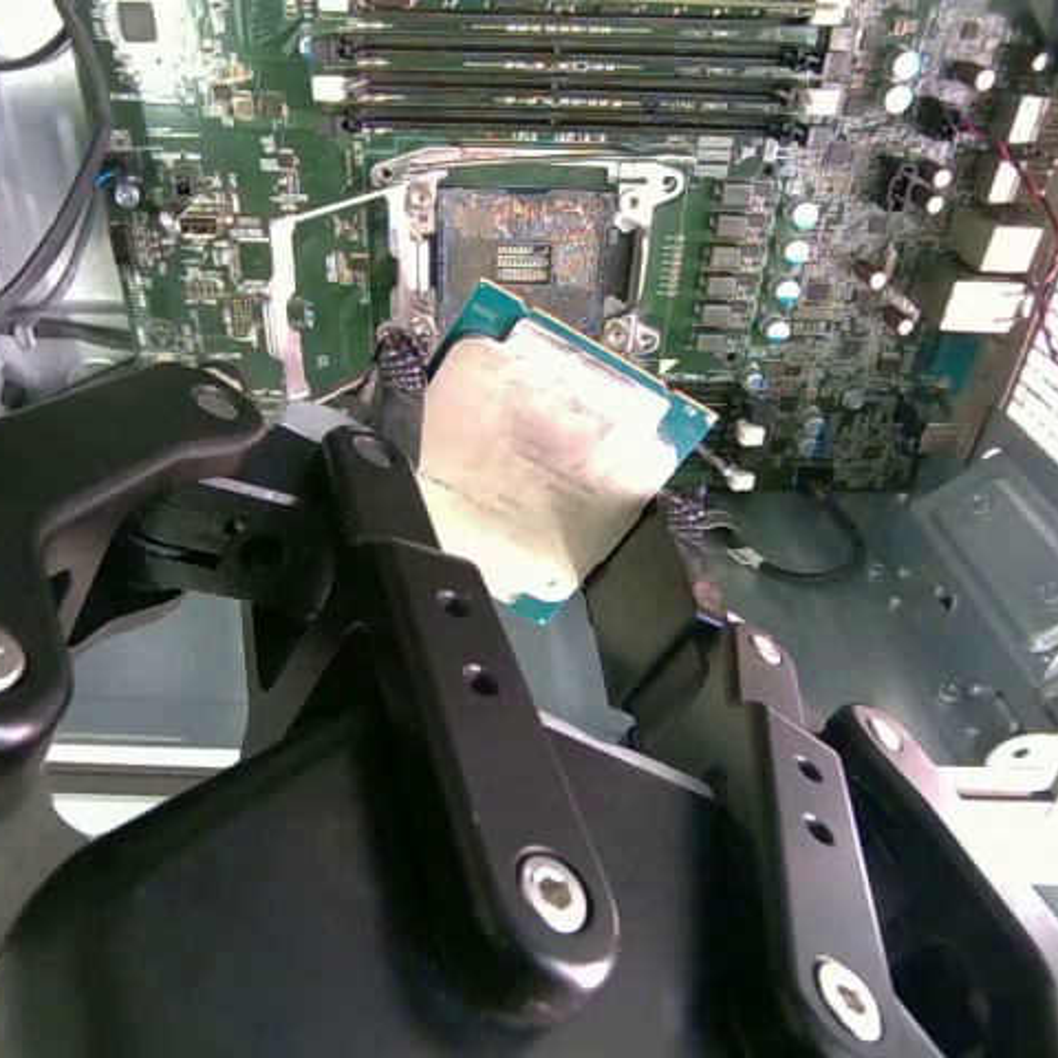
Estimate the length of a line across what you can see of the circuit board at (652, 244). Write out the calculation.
Physical size ≈ 28.8 cm
Endpoints: (113, 244), (981, 244)
Size in the image = 981 - 113 = 868 px
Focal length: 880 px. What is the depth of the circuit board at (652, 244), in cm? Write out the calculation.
Distance from the camera = focal length * physical size / size in the image = 880 * 28.8 / 868 = 29.2 cm
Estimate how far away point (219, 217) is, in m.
0.296
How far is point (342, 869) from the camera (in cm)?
6.5
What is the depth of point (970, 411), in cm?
30.6
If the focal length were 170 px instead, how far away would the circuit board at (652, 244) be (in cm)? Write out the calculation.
Distance from the camera = focal length * physical size / size in the image = 170 * 28.8 / 868 = 5.6 cm
